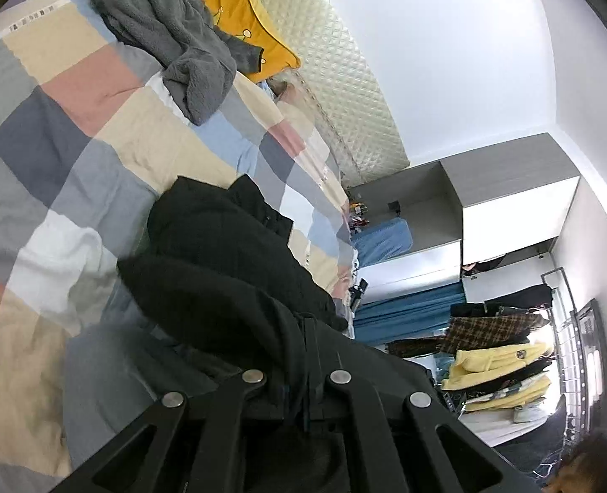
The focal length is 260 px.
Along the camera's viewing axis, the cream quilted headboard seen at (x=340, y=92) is 48.3in out.
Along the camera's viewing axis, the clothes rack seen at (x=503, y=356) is 37.5in out.
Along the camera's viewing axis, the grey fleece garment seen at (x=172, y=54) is 18.6in out.
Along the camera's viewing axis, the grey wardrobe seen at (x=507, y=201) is 47.3in out.
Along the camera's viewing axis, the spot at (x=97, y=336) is 9.6in out.
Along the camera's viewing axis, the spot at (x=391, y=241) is 64.1in out.
